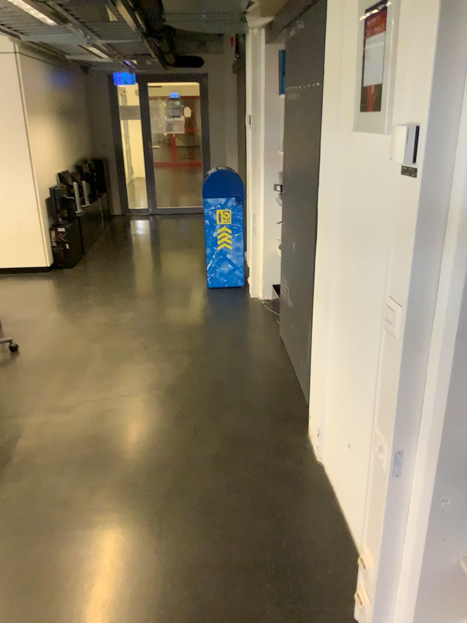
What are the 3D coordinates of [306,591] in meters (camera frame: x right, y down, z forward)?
(0.26, 0.99, 1.78)

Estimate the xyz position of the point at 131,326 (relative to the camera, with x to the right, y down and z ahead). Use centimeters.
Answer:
(-78, 17, 400)

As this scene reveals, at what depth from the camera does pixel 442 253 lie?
1104 mm

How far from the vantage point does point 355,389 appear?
186cm

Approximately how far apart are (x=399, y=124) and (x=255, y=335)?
2605 millimetres

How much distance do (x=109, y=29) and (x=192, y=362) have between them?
97.8 inches

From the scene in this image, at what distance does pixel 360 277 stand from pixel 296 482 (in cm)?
105

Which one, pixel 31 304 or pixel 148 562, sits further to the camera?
pixel 31 304

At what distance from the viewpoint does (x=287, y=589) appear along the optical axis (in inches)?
70.6

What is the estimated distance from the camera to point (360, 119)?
167 cm

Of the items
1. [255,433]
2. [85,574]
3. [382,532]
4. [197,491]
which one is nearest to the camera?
[382,532]

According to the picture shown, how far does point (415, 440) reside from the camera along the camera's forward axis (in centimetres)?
128

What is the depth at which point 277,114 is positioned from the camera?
4043mm

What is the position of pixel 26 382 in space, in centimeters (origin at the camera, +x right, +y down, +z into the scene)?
(-127, 48, 320)

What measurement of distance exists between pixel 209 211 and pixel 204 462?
269cm

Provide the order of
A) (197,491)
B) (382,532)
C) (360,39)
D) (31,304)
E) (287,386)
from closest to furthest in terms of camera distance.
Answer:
(382,532), (360,39), (197,491), (287,386), (31,304)

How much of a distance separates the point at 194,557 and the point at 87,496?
59cm

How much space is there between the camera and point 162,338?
3789 mm

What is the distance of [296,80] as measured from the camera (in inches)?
124

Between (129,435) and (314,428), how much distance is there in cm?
94

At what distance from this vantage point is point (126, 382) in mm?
3193

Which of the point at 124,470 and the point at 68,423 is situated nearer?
the point at 124,470

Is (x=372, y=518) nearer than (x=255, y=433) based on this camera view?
Yes
